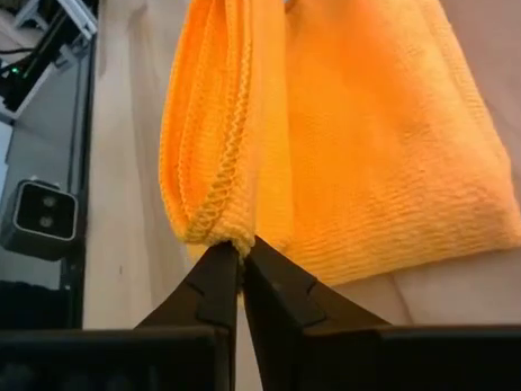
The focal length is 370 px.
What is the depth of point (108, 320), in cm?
21.7
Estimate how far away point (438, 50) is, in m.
0.121
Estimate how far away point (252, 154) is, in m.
0.107
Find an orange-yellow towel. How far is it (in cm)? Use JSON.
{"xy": [334, 153], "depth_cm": 13.7}
